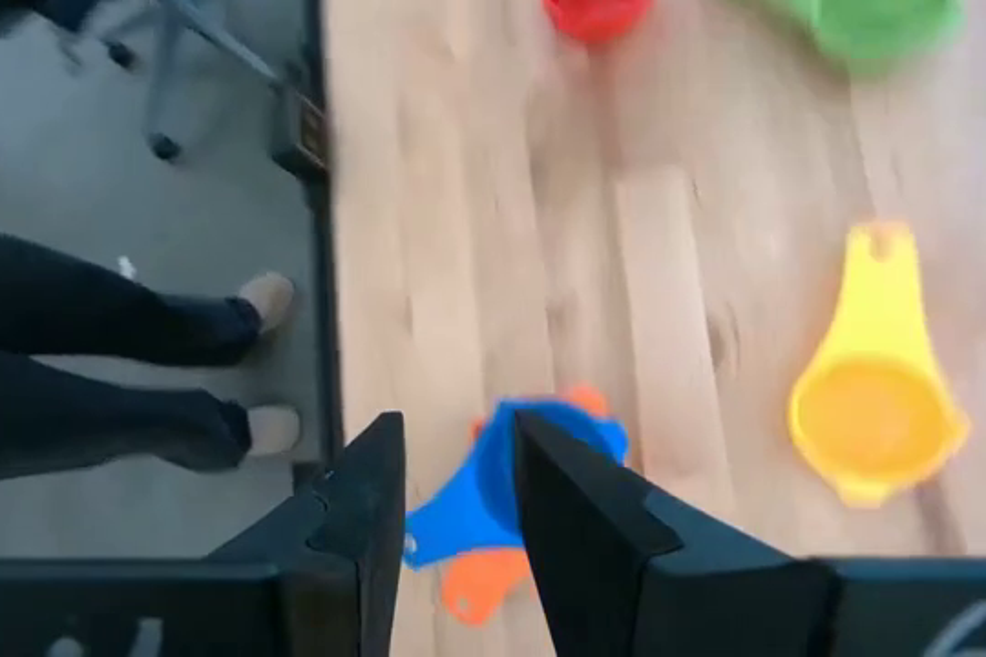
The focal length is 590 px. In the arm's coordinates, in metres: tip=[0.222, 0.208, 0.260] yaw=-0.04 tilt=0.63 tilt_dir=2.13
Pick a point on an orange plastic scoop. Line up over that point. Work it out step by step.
Orange plastic scoop: pixel (877, 420)
Where the gripper would land: (594, 429)
Offset right in the picture ≈ 0.138 m
Offset up in the picture ≈ 0.006 m
Picture right, in the arm's axes = (cos(yaw), sin(yaw)) = (cos(-0.04), sin(-0.04)) = (0.999, -0.040)
Picture up, in the arm's axes = (-sin(yaw), cos(yaw)) = (0.040, 0.999)
Move = offset right * picture right + offset up * picture up = 0.138 * (0.999, -0.040) + 0.006 * (0.040, 0.999) = (0.138, 0.000) m
New position = tip + move = (0.222, 0.208) + (0.138, 0.000) = (0.360, 0.208) m
Length of the move = sqrt(0.138^2 + 0.000^2) = 0.138 m
Lined up before the move (within 0.02 m)? 0.138 >= 0.02, so no
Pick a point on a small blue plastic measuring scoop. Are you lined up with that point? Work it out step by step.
Small blue plastic measuring scoop: pixel (468, 521)
Where the gripper would land: (594, 429)
Offset right in the picture ≈ -0.063 m
Offset up in the picture ≈ -0.050 m
Picture right, in the arm's axes = (cos(yaw), sin(yaw)) = (cos(-0.04), sin(-0.04)) = (0.999, -0.040)
Picture up, in the arm's axes = (-sin(yaw), cos(yaw)) = (0.040, 0.999)
Move = offset right * picture right + offset up * picture up = -0.063 * (0.999, -0.040) + (-0.050) * (0.040, 0.999) = (-0.065, -0.047) m
New position = tip + move = (0.222, 0.208) + (-0.065, -0.047) = (0.157, 0.161) m
Length of the move = sqrt((-0.065)^2 + (-0.047)^2) = 0.080 m
Lined up (within 0.02 m)? 0.080 >= 0.02, so no
